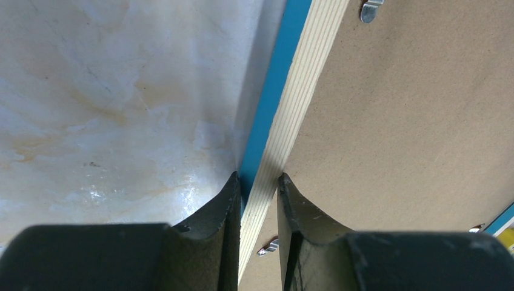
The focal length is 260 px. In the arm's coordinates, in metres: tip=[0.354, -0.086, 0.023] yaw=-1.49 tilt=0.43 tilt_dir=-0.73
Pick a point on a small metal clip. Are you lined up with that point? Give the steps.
Small metal clip: pixel (370, 15)
Spot straight below the gripper: (261, 179)
Error right in the image ≈ 0.050 m
Error up in the image ≈ 0.083 m
Image right, in the arm's axes = (cos(yaw), sin(yaw)) = (cos(-1.49), sin(-1.49)) = (0.081, -0.997)
Image up, in the arm's axes = (-sin(yaw), cos(yaw)) = (0.997, 0.081)
Move = error right × image right + error up × image up = 0.050 × (0.081, -0.997) + 0.083 × (0.997, 0.081) = (0.087, -0.043) m
Goal = tip + move = (0.354, -0.086) + (0.087, -0.043) = (0.441, -0.129) m
Length of the move = √(0.087² + (-0.043)²) = 0.097 m
Lined up (within 0.02 m)? 0.097 ≥ 0.02, so no
